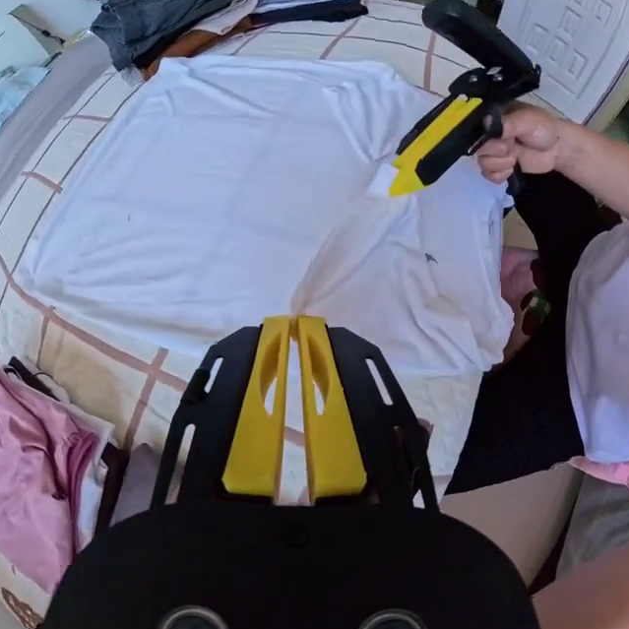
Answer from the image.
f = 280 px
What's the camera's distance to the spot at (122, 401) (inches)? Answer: 11.2 in.
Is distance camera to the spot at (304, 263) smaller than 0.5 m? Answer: Yes.
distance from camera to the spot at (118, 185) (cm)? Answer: 36.3 cm.
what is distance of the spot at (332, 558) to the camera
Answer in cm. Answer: 4.1 cm.
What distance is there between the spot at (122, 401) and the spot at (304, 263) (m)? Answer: 0.284 m.
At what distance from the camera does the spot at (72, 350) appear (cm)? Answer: 29.6 cm.
